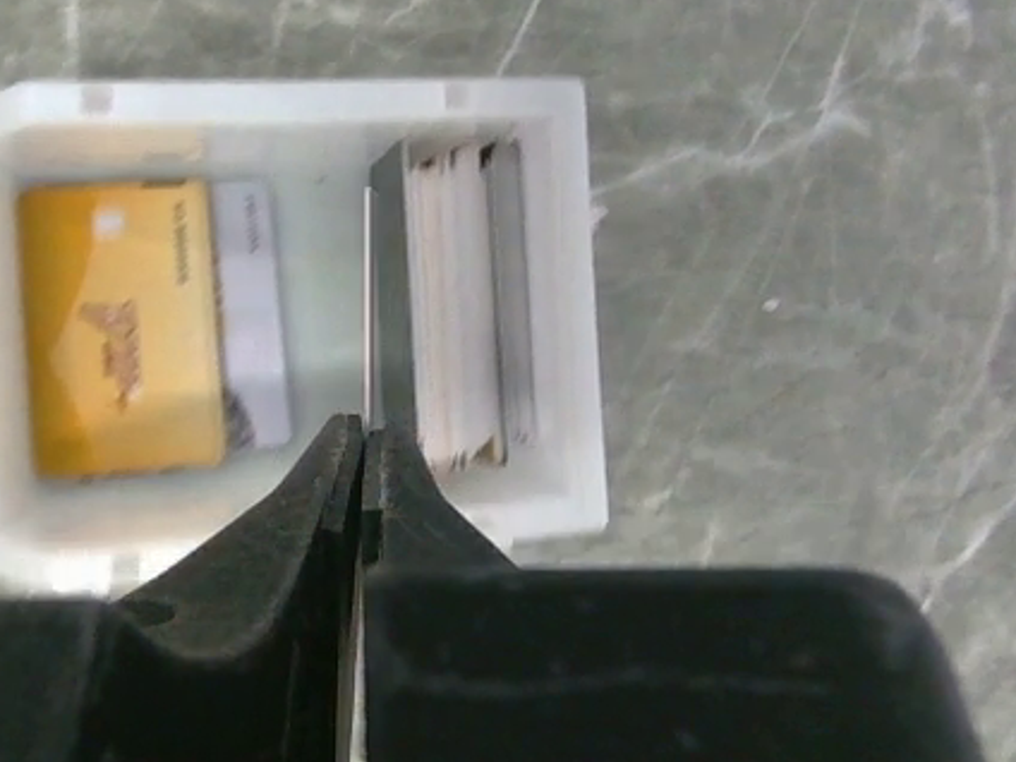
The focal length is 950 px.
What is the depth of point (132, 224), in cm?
29.1
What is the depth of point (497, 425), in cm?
26.9
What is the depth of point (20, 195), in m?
0.283
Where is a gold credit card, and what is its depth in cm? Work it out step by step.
Location: (118, 295)
Endpoints: (112, 183), (131, 470)
Span in the image = sqrt((131 - 112)^2 + (470 - 183)^2) = 288 px
True span: about 8.9 cm
Depth = focal length * true span / span in the image = 950 * 8.9 / 288 = 29.4 cm
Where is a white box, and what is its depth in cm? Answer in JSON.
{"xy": [13, 528], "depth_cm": 25.1}
